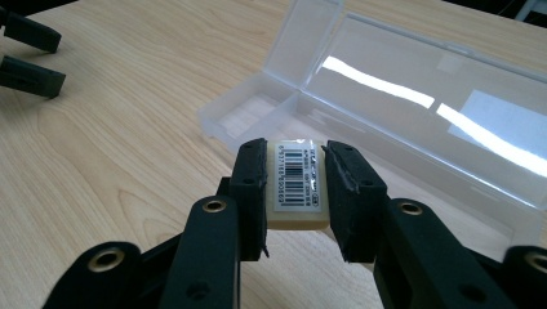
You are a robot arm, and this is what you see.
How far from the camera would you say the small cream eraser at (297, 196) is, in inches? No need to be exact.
~4 inches
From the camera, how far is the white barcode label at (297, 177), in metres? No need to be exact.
~0.10 metres
